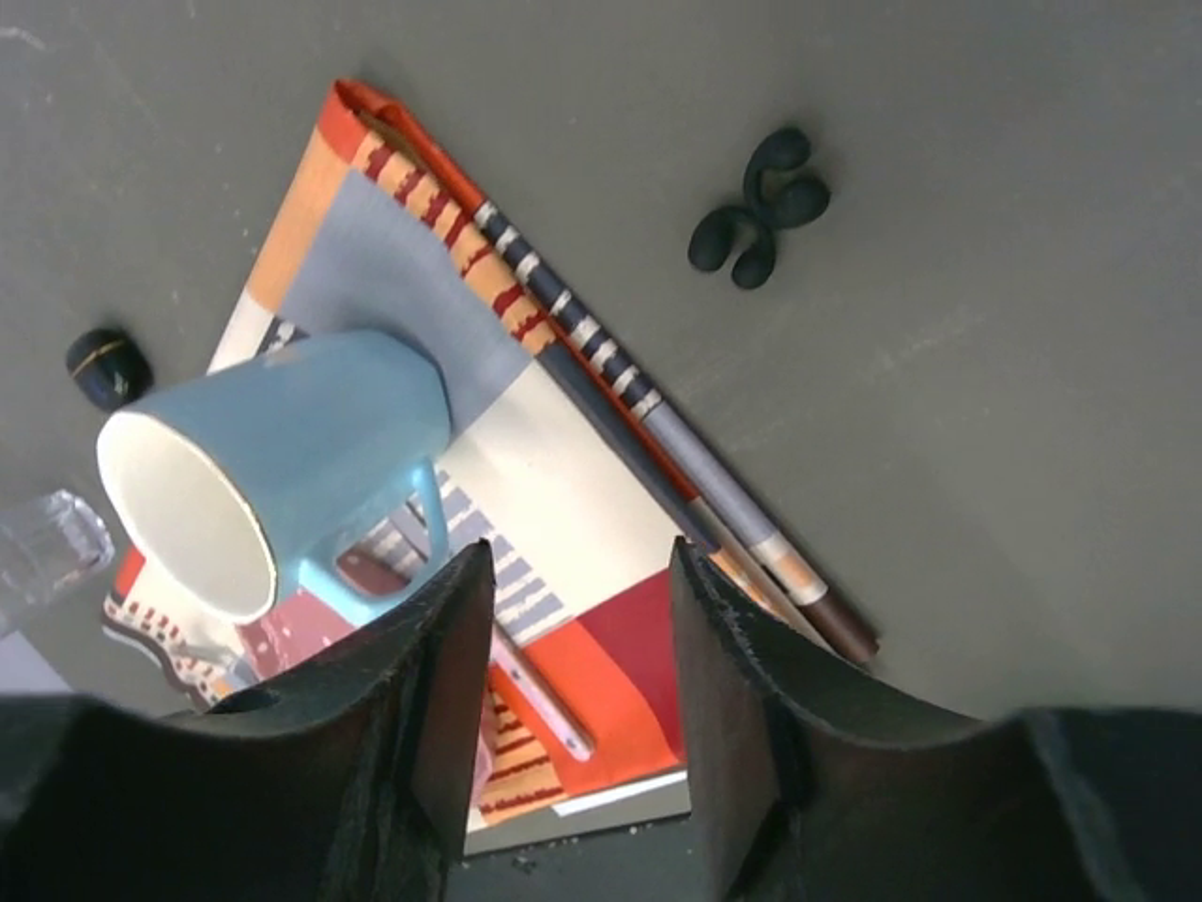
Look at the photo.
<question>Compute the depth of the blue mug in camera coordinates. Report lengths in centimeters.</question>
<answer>I'd estimate 22.2 centimetres.</answer>
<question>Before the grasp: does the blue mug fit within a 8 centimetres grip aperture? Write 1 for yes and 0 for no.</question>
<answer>0</answer>
